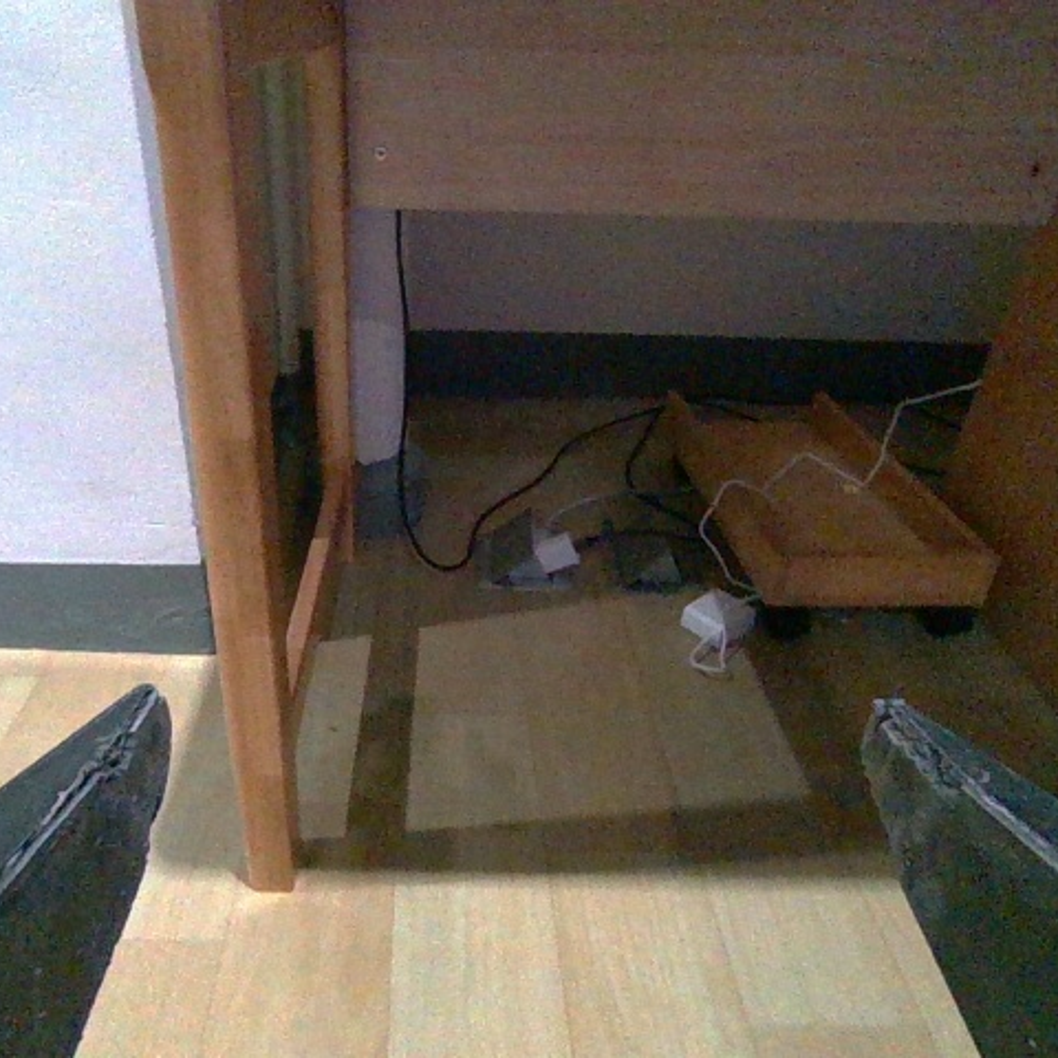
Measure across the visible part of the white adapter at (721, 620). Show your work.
Physical span ≈ 6.1 cm
Edge pixels: (698, 598), (739, 638)
Apparent span = √((739 − 698)² + (638 − 598)²) = 57 px
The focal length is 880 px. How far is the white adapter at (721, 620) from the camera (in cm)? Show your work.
Distance = focal length × physical span ÷ apparent span = 880 × 6.1 ÷ 57 = 94.2 cm
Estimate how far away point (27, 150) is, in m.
0.667
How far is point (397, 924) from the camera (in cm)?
65.2
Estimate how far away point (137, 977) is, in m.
0.613
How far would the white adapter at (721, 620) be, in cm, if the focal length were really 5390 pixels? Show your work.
Distance = focal length × physical span ÷ apparent span = 5390 × 6.1 ÷ 57 = 576.8 cm
